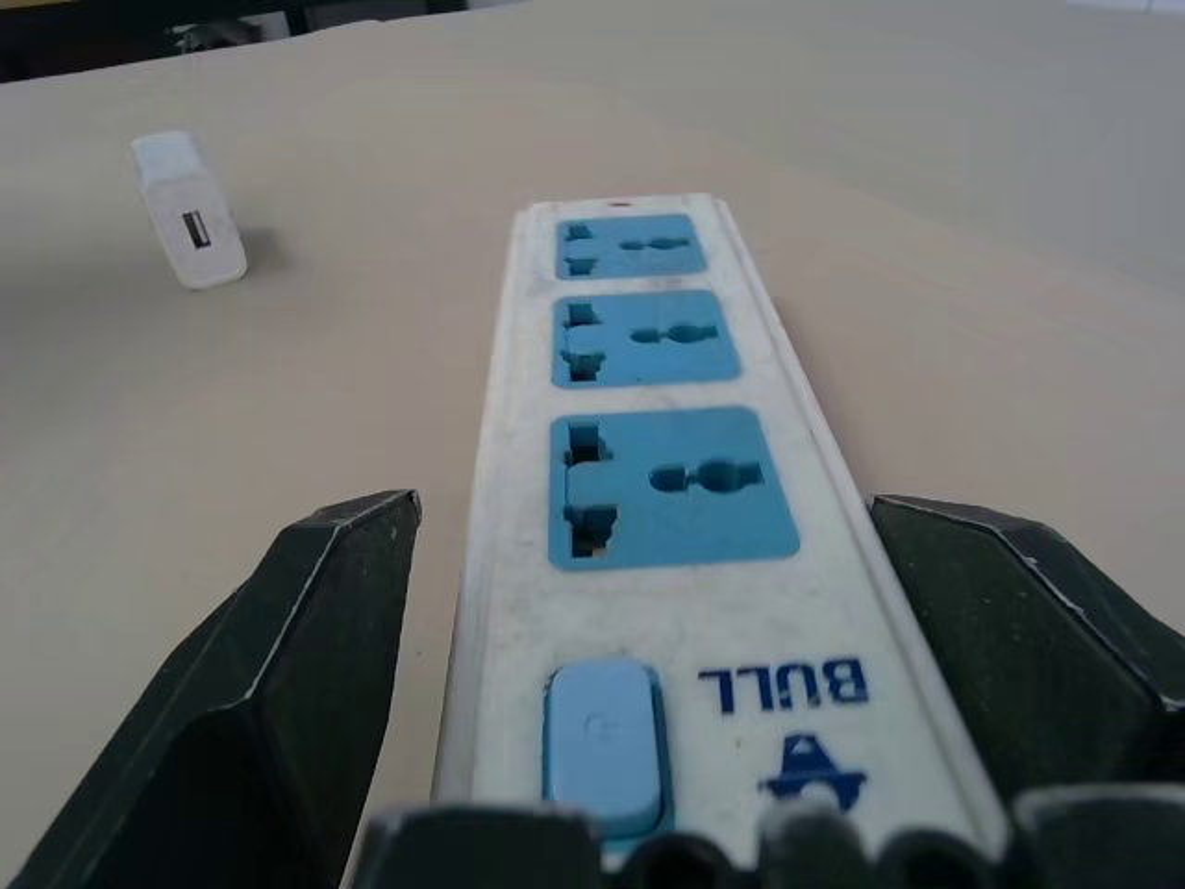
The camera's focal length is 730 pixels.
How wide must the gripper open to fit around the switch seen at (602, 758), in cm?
I'd put it at 1.1 cm.
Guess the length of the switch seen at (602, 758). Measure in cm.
I make the switch seen at (602, 758) about 1.6 cm.
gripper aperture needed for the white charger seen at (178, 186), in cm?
Roughly 2.2 cm.
